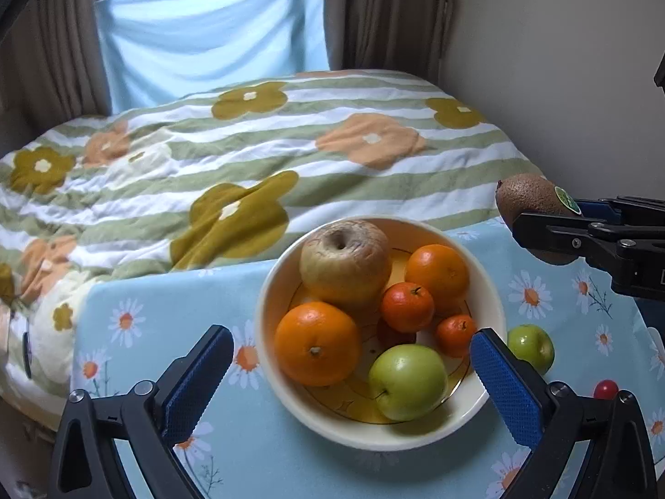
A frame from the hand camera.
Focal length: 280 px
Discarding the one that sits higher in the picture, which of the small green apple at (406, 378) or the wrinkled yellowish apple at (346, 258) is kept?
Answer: The small green apple
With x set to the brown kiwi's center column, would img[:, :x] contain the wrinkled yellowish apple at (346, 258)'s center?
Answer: Yes
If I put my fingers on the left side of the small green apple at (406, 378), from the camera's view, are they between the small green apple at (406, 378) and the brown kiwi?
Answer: No
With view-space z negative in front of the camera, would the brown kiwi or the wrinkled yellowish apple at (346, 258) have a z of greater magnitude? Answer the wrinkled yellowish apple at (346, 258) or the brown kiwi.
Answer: The wrinkled yellowish apple
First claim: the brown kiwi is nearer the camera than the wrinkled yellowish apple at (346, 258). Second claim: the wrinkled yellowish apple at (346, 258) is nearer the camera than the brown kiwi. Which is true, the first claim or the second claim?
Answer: The first claim
